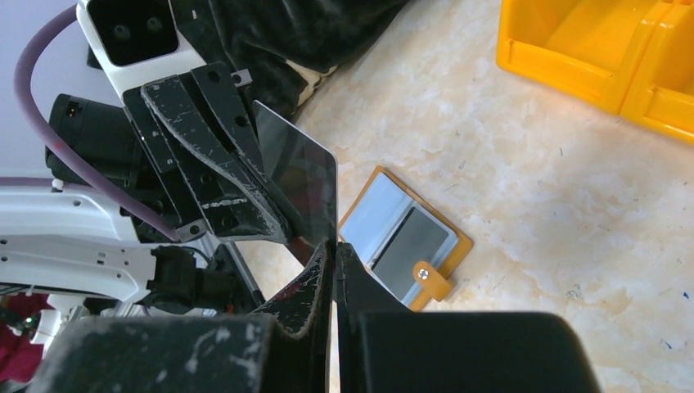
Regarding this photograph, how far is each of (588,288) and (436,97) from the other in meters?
0.252

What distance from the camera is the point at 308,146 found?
4.97 inches

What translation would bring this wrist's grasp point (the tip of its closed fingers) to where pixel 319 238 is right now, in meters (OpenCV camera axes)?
(-0.008, -0.003, 0.004)

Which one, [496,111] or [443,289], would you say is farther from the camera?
[496,111]

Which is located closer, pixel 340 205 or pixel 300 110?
pixel 340 205

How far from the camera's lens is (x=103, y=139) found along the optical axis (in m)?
0.251

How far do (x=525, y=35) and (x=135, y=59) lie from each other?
12.42 inches

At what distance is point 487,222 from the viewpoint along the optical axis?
33.2 cm

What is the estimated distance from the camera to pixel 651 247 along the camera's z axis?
0.803 feet

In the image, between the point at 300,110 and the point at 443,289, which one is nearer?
the point at 443,289

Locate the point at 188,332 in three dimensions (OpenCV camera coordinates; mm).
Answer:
(-15, 12, 33)

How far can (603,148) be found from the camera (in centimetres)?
28.2

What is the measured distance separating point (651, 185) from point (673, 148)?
1.17 inches

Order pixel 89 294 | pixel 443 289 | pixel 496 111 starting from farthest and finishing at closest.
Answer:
pixel 89 294 > pixel 496 111 > pixel 443 289

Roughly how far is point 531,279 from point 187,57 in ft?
1.010

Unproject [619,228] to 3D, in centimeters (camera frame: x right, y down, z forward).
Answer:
(20.3, 2.2, 26.0)

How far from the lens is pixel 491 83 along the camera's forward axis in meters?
0.369

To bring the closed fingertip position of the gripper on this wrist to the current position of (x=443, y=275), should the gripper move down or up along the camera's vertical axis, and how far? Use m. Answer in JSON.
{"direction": "down", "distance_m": 0.054}

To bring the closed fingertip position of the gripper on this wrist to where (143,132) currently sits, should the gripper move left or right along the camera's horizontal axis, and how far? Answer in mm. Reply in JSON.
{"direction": "left", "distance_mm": 114}

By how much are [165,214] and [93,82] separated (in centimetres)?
50.7

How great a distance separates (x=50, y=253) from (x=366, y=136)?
39.6cm

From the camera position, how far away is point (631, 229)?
0.838 feet

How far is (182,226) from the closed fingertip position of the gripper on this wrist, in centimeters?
12.5

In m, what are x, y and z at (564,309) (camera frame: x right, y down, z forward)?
(0.168, 0.085, 0.271)

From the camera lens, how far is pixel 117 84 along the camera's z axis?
206 mm

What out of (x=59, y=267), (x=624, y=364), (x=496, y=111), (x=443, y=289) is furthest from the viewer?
(x=59, y=267)

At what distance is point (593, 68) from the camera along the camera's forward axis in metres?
0.261
